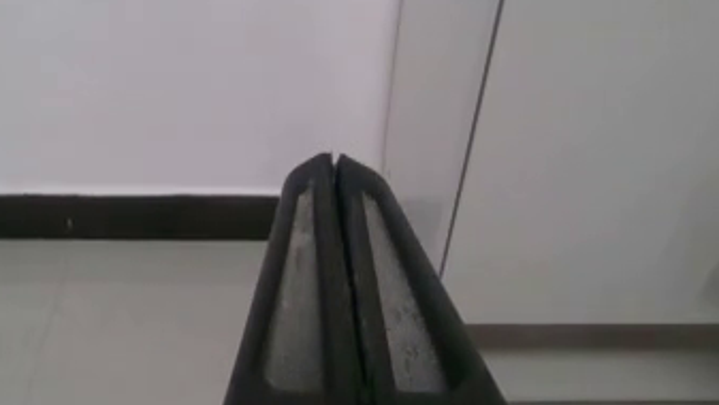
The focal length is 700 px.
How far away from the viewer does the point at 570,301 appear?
0.594 m

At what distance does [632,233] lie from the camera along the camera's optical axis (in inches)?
21.71

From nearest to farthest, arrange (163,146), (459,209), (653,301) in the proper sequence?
1. (459,209)
2. (653,301)
3. (163,146)

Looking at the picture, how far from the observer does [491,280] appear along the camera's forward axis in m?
0.563

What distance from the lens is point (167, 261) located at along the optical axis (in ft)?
2.500

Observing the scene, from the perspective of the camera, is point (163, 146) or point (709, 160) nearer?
point (709, 160)

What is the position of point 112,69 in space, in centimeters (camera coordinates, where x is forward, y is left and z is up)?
(65.9, 24.4, 13.1)

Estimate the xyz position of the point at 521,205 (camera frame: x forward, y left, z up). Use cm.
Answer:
(51.7, -11.3, -0.2)

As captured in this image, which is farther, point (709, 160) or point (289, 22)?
point (289, 22)

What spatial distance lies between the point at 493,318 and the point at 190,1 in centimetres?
39.0

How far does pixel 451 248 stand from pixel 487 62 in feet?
0.506

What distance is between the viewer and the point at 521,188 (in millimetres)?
506

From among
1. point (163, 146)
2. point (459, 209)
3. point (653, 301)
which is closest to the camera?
point (459, 209)

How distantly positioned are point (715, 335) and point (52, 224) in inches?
28.04

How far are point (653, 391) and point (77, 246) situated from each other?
62.4cm

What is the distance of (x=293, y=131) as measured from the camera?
730 millimetres

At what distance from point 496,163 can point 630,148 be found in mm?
92

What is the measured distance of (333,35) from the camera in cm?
67.1

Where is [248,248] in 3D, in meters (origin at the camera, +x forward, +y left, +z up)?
(0.787, 0.130, -0.052)

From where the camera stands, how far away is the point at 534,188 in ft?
1.667

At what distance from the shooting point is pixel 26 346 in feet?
2.179

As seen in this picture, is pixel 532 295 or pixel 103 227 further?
pixel 103 227

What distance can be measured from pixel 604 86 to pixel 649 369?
379 mm
